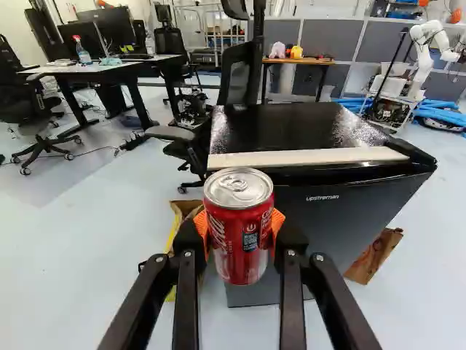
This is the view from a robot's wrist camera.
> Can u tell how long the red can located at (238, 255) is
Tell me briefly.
About 12 cm.
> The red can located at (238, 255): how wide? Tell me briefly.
5 cm wide.
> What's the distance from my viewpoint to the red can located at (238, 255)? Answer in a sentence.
It's roughly 15 cm from the lens.
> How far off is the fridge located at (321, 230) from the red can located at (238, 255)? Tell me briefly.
38 cm
